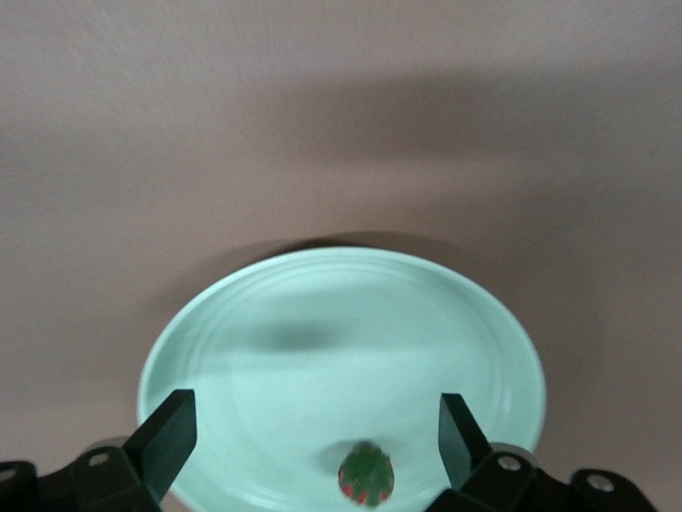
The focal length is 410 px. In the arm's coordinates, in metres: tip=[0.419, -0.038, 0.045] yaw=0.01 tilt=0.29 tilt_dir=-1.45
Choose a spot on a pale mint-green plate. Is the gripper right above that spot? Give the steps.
Pale mint-green plate: at (318, 351)
Spot straight below the gripper: (320, 345)
Gap right in the image ≈ -0.001 m
Gap up in the image ≈ -0.003 m
Image right, in the arm's axes = (cos(yaw), sin(yaw)) = (cos(0.01), sin(0.01)) = (1.000, 0.010)
Image up, in the arm's axes = (-sin(yaw), cos(yaw)) = (-0.010, 1.000)
Move = gap right × image right + gap up × image up = -0.001 × (1.000, 0.010) + (-0.003) × (-0.010, 1.000) = (-0.001, -0.003) m
New position = tip + move = (0.419, -0.038) + (-0.001, -0.003) = (0.418, -0.041) m
Length of the move = √((-0.001)² + (-0.003)²) = 0.003 m
Lined up (within 0.02 m)? 0.003 < 0.02, so yes
